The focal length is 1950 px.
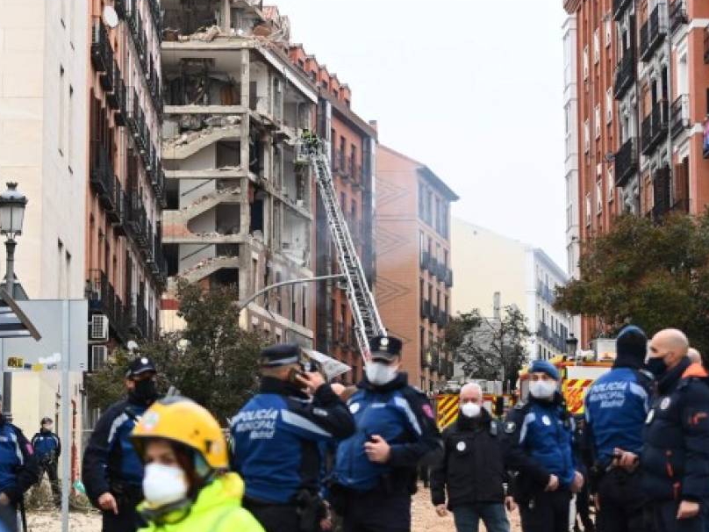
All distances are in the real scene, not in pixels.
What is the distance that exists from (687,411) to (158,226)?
60.2 m

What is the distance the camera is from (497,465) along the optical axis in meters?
17.6

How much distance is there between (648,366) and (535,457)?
249cm

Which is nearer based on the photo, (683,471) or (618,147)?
(683,471)

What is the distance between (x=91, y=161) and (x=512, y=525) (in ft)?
71.8

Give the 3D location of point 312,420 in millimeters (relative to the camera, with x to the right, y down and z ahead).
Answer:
(-237, 882, 11125)

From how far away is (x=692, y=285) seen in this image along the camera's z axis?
4265 cm

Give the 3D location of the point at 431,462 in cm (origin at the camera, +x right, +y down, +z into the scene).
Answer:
(50, 127, 1269)

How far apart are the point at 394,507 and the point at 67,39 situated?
3262cm

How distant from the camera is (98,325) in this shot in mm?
39596

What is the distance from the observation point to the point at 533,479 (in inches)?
594

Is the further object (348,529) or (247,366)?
(247,366)

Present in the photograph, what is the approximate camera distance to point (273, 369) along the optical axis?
1107 cm

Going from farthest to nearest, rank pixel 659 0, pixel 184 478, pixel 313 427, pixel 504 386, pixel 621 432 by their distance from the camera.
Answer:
1. pixel 504 386
2. pixel 659 0
3. pixel 621 432
4. pixel 313 427
5. pixel 184 478

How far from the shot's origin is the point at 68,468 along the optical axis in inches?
946

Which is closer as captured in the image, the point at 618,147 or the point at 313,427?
the point at 313,427

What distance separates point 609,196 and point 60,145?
37.4m

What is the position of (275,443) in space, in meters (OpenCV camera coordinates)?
(-0.45, 1.01, 11.10)

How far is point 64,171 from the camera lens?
43560mm

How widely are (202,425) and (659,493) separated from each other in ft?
24.9

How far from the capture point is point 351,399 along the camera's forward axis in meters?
13.1

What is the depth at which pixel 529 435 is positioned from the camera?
601 inches

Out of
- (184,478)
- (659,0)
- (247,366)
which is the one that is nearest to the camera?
(184,478)
